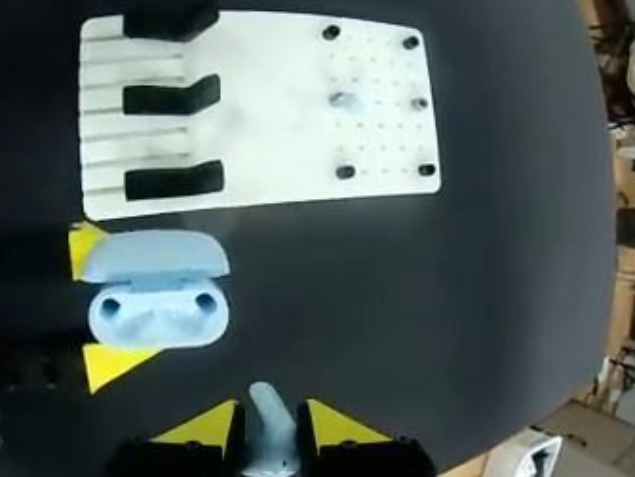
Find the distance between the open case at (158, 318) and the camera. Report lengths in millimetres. Estimated at 128 millimetres.
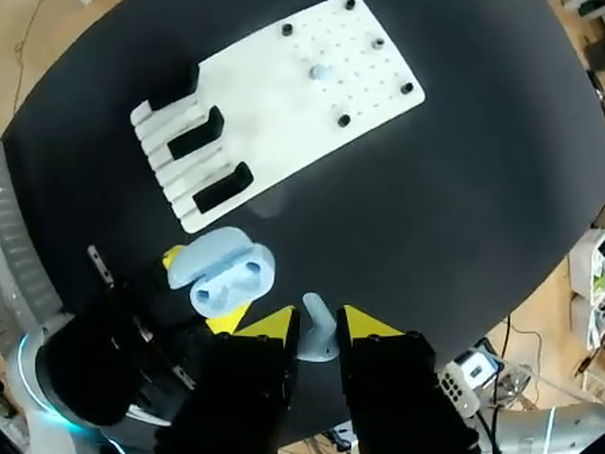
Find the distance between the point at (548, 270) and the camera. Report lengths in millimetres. Estimated at 316 millimetres.
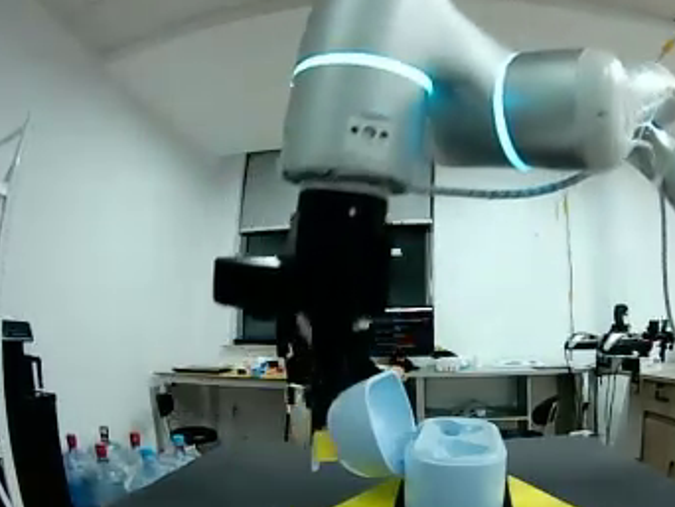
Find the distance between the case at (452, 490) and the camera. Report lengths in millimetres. Estimated at 78 millimetres.
